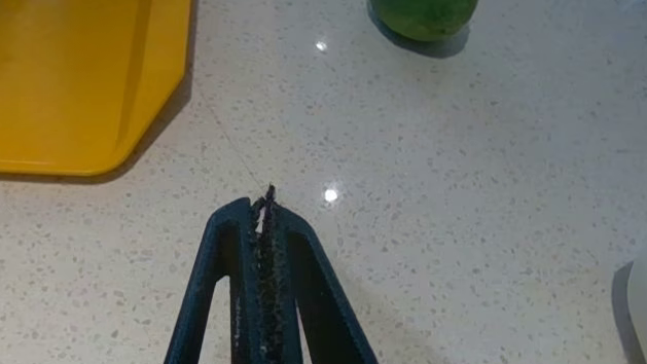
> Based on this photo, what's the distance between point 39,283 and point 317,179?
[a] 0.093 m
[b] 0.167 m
b
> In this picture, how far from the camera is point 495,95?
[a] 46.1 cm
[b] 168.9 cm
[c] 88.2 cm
a
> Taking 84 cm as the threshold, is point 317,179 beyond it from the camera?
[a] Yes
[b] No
b
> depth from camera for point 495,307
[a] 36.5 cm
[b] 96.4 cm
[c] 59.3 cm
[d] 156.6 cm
a
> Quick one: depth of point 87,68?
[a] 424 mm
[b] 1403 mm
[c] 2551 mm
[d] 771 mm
a
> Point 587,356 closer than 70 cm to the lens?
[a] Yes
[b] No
a
